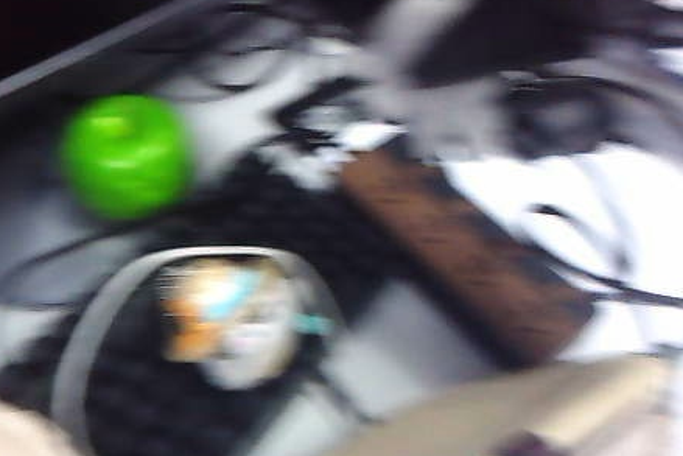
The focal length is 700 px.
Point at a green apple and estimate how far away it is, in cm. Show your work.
Pixel: (126, 154)
Opposite edges: (59, 157), (190, 157)
Span in the image = 190 - 59 = 131 px
Physical span ≈ 8.3 cm
Depth = focal length × physical span / span in the image = 700 × 8.3 / 131 = 44.4 cm
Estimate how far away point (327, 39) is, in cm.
65.0
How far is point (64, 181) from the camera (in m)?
0.51
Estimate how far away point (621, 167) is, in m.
0.57
